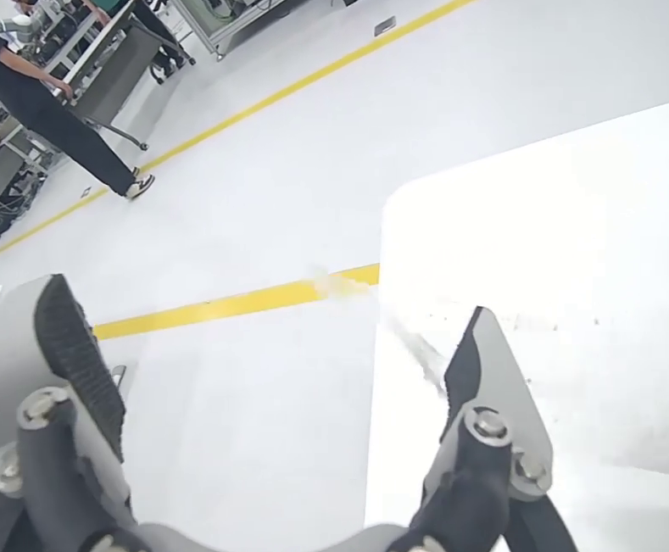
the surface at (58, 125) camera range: 226.4 cm.
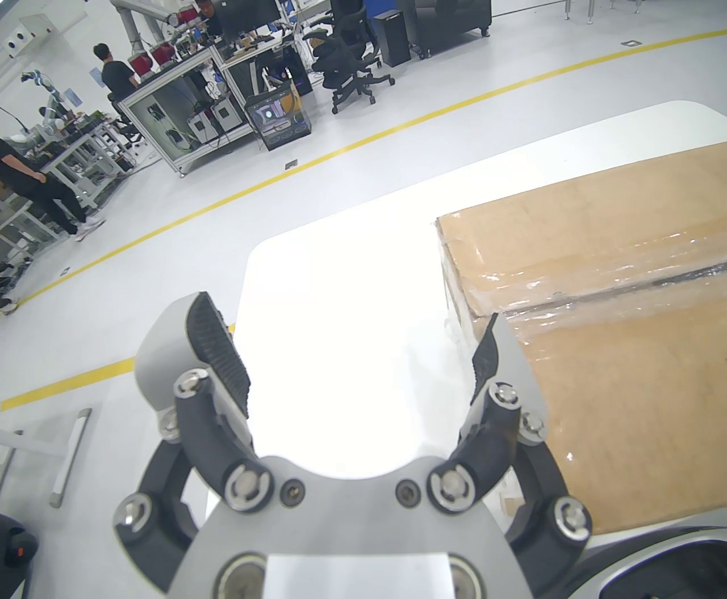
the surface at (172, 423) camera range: 8.5 cm.
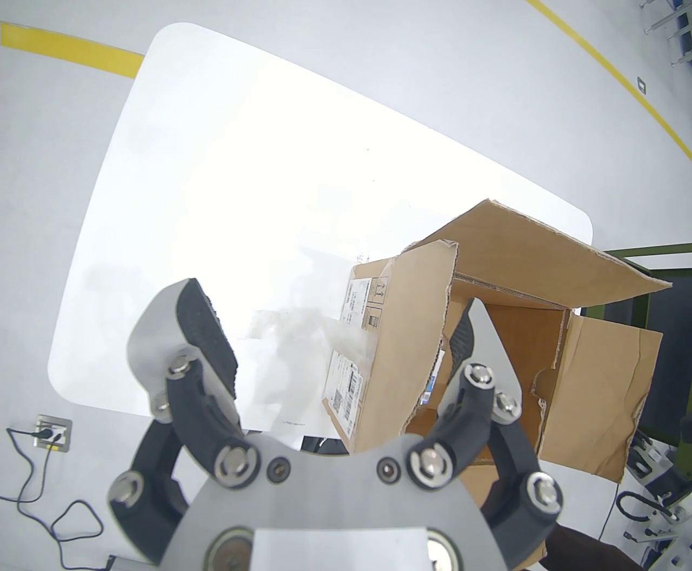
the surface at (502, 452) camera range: 7.9 cm.
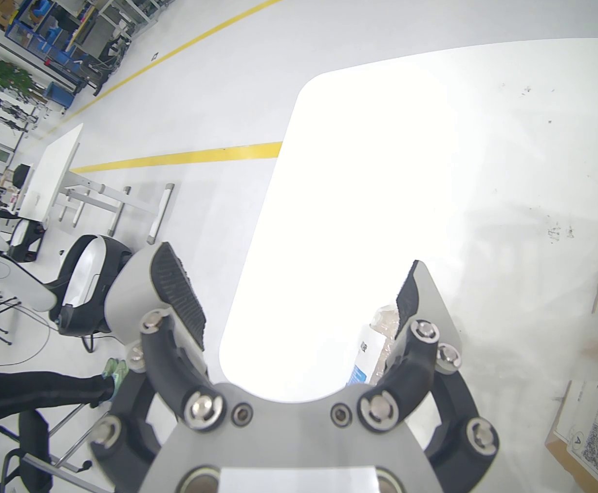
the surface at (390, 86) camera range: 37.6 cm.
